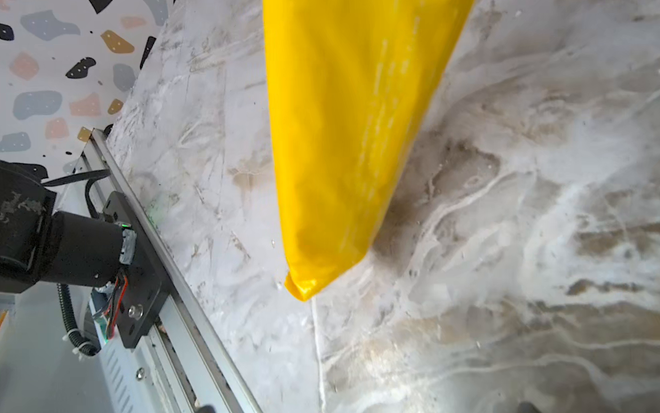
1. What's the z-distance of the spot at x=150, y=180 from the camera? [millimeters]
412 mm
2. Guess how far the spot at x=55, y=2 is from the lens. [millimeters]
525 mm
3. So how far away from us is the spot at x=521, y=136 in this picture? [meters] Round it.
0.16 m
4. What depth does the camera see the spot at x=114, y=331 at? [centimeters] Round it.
35 cm
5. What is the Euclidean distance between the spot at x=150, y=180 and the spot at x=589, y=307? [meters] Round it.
0.43 m
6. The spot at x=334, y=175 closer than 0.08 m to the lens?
No
